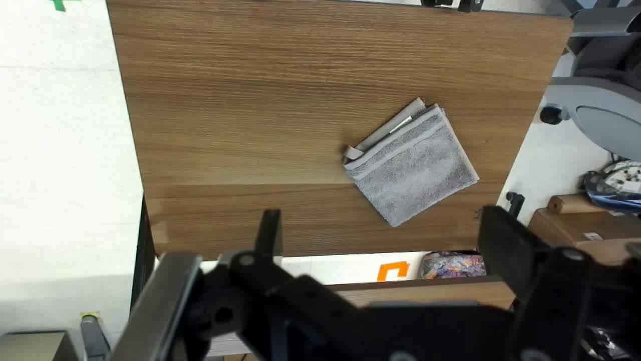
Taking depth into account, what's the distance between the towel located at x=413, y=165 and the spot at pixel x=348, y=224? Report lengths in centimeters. 16.2 cm
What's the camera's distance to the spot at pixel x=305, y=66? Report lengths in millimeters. 508 mm
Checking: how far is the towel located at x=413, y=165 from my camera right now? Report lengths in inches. 24.1 in
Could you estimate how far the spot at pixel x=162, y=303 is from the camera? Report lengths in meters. 0.092 m
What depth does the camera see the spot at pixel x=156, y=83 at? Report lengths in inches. 19.4 in
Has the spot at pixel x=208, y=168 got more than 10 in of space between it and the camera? yes
